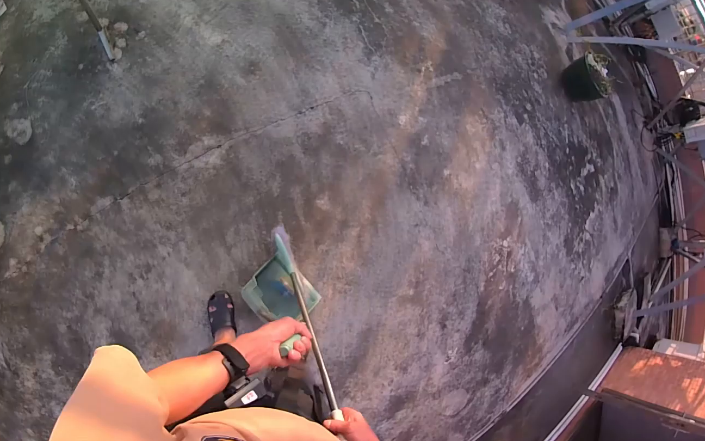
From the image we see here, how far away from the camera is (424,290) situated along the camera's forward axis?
1.424 m

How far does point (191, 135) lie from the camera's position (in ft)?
3.717

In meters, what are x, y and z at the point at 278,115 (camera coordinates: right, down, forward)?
(-0.282, -0.418, 1.250)

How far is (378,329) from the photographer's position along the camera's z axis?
4.414ft

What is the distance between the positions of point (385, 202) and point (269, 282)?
0.572 meters

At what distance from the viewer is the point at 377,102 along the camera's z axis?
1.386 meters

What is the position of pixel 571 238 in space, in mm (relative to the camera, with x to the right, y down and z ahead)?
(1371, 95, 1748)

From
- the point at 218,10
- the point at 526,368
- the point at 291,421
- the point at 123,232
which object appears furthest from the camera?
the point at 526,368

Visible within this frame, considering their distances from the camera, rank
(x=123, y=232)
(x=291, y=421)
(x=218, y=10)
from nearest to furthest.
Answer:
(x=291, y=421) < (x=123, y=232) < (x=218, y=10)

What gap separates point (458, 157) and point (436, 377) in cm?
104.2

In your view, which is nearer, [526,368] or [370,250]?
[370,250]

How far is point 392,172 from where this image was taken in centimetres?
140.1

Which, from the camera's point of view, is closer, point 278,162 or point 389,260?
point 278,162

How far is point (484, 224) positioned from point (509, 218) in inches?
7.36

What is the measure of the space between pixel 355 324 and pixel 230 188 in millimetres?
728

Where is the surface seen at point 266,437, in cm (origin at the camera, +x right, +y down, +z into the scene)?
(-8.2, 22.8, 28.8)

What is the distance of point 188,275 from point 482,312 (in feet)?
4.421

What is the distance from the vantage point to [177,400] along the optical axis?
33.7 cm

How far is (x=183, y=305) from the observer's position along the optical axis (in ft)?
3.567

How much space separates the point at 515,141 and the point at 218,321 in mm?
1679

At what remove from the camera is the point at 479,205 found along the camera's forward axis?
5.121 ft

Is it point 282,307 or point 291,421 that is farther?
point 282,307

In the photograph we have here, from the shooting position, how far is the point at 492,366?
1.536 m
